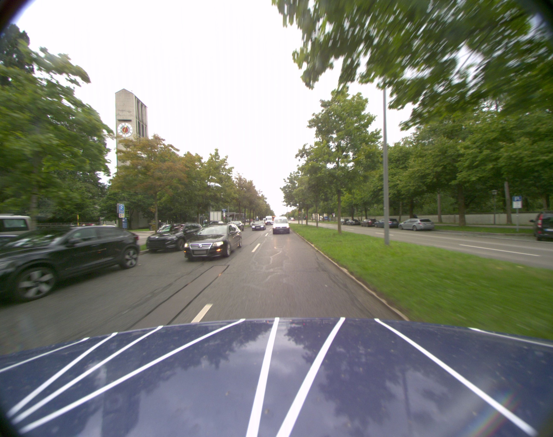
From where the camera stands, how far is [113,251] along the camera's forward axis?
631 centimetres

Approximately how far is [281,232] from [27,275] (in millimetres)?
16335

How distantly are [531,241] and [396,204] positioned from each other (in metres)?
40.1

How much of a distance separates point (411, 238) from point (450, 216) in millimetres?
28449

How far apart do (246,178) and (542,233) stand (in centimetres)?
4192

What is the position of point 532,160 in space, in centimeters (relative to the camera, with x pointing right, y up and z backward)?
(1664, 393, -1268)

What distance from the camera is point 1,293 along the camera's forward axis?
3730 millimetres

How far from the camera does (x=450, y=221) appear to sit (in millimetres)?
35128

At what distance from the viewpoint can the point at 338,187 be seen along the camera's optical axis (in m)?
13.7

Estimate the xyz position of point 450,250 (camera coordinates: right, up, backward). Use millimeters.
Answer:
(8674, -1474, -9718)

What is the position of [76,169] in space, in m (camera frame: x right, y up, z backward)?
(-7.49, 1.89, -7.24)

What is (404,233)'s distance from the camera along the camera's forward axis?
2093 cm

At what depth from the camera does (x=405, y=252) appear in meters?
7.23

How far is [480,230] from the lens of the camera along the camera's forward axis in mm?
19241

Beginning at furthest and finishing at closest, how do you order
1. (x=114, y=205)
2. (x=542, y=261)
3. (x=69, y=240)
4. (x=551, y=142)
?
(x=114, y=205) → (x=551, y=142) → (x=542, y=261) → (x=69, y=240)

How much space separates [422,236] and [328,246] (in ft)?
40.6

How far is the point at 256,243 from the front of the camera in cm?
1343

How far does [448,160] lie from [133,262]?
2709 centimetres

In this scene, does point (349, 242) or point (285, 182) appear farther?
point (285, 182)

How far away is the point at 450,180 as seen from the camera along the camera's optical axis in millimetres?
21867

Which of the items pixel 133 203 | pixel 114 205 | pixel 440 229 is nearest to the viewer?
pixel 440 229

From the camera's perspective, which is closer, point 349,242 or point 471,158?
point 349,242

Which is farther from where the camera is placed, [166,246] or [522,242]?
[522,242]
